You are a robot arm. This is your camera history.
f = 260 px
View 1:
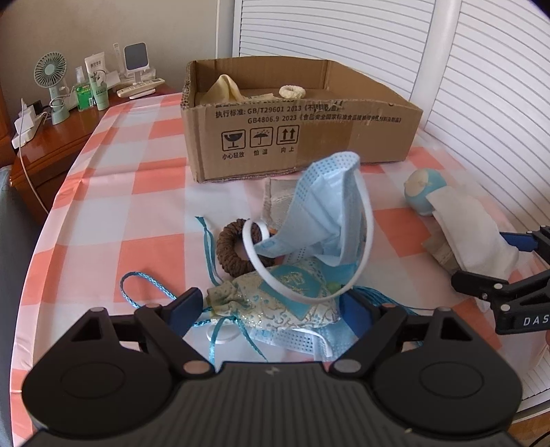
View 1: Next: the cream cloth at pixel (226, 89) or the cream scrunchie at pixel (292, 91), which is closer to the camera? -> cream cloth
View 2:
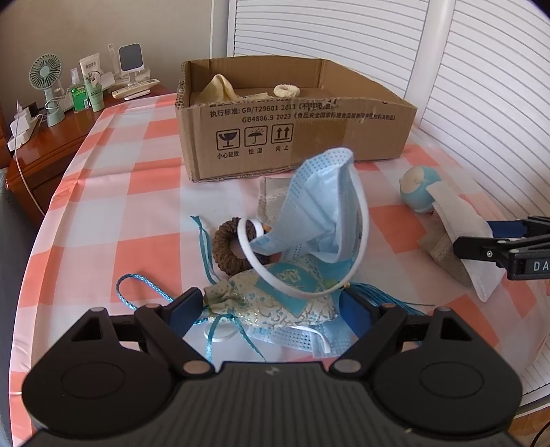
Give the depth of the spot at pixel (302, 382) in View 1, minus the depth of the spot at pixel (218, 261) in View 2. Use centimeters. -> -11.3
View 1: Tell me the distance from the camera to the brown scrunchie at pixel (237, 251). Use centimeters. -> 17.6
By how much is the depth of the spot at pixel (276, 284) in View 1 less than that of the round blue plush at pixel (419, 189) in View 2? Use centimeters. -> 8.4
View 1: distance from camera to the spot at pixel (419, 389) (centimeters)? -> 4.6
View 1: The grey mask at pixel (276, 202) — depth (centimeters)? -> 18.3
